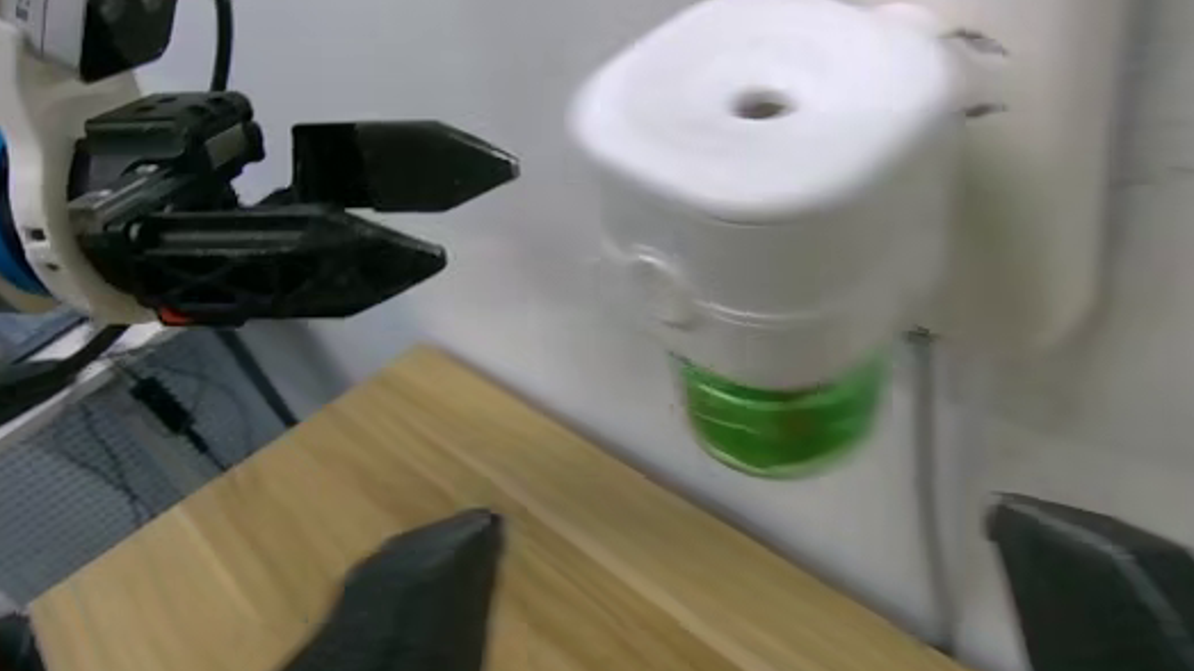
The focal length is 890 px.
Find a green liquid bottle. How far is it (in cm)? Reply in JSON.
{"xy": [772, 434], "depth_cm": 17.6}
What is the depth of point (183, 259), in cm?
24.1
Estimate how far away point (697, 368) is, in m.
0.167
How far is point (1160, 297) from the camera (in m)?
0.205
